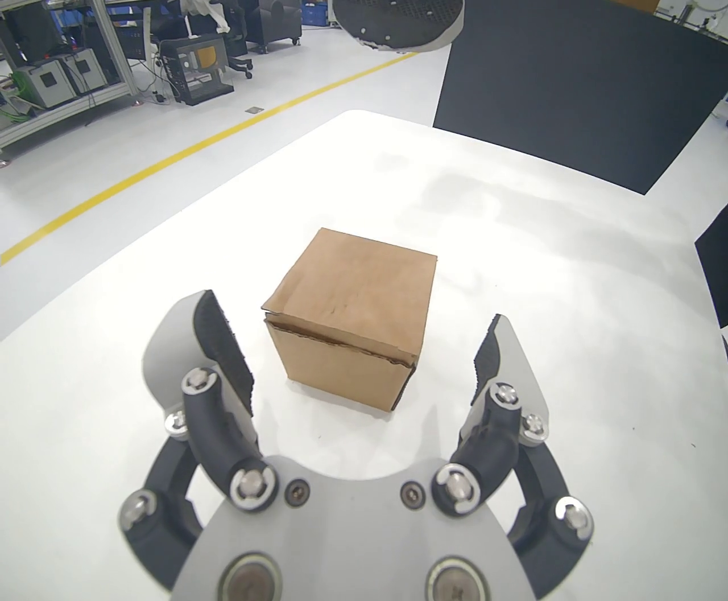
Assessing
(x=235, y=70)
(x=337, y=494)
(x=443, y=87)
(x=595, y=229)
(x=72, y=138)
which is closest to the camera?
(x=337, y=494)

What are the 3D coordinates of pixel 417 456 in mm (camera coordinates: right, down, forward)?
(42, 102, 180)

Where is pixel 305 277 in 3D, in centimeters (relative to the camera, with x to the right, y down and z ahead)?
(-2.8, -1.5, 15.5)

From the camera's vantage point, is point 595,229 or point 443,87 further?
point 443,87

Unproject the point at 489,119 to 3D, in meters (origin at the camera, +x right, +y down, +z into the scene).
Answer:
(0.452, -0.618, 0.880)

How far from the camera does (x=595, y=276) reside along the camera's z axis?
28.3 centimetres

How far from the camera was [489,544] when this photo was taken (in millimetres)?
50

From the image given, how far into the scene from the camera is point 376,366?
0.474ft

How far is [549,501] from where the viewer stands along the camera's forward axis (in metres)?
0.07

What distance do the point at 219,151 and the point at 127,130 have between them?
87.8cm

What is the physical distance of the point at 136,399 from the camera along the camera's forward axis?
195 millimetres

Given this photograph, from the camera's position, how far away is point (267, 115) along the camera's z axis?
83.33 inches

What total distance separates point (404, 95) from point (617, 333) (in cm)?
311.6

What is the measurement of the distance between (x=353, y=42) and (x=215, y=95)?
9.769ft

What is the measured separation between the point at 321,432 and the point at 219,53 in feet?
10.80

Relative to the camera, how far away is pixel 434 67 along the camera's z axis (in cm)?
331.0

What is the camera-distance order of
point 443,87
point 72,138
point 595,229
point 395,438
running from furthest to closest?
point 72,138 > point 443,87 > point 595,229 > point 395,438

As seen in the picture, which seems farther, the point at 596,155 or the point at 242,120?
the point at 242,120

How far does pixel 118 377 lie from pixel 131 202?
1.67 meters

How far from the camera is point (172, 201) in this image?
4.619ft

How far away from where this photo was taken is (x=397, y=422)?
193mm

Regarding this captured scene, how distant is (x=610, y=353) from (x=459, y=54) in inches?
39.77
